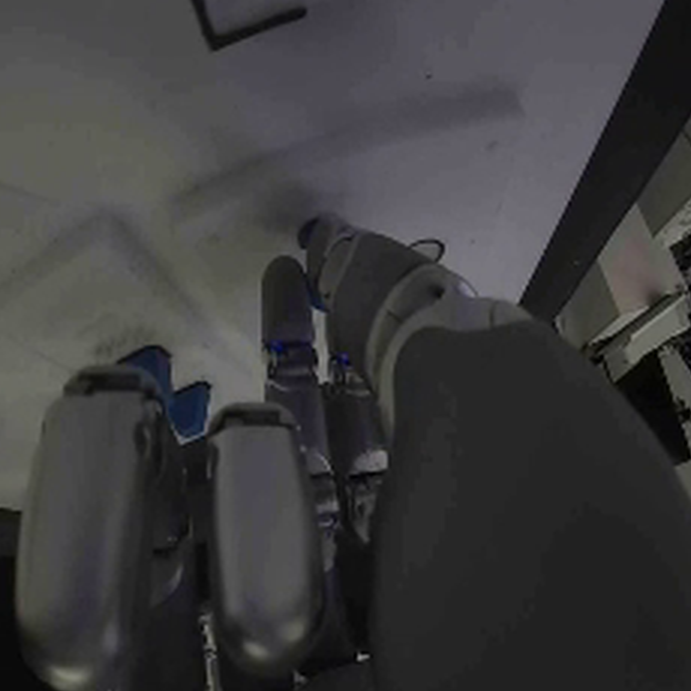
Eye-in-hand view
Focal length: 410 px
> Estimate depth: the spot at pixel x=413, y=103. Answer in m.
0.109 m
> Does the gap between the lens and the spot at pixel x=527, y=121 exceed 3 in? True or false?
True
